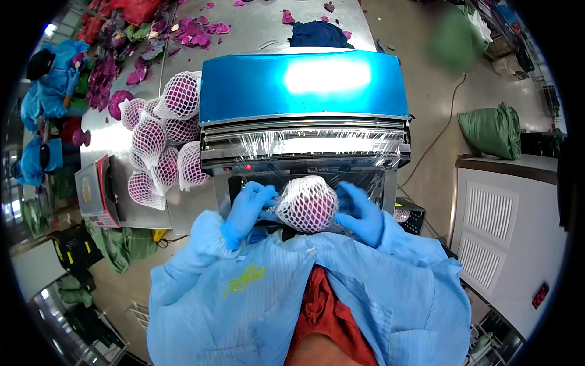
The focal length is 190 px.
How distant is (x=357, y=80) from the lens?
1.144 feet

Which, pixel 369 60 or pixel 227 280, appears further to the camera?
pixel 369 60

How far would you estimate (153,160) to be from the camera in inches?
16.96

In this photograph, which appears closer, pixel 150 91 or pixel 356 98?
pixel 356 98

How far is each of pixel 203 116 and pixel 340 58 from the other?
13.38 inches

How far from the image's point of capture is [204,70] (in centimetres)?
35.8

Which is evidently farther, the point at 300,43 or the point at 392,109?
the point at 300,43

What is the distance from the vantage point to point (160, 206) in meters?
0.523

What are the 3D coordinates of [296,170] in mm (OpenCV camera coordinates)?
(24, -33, 426)

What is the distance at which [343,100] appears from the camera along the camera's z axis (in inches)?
14.19

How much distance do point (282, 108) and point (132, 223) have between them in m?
0.757

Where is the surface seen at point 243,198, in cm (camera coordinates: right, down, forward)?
(-8.0, 2.5, 34.5)

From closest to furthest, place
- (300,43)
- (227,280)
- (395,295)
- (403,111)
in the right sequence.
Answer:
1. (395,295)
2. (227,280)
3. (403,111)
4. (300,43)

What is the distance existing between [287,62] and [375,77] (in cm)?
20.4

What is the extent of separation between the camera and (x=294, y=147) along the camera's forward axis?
372 millimetres

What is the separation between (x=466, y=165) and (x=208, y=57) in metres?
1.962

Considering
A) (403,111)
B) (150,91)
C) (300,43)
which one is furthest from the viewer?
(150,91)

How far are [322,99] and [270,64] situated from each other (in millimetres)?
142

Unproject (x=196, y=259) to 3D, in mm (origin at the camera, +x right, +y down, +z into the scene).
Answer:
(-164, 137, 295)

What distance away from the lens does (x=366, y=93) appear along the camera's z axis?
0.352 metres

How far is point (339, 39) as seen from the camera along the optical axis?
0.448m

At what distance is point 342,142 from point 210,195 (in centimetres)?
44.1

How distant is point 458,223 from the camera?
110.3 cm
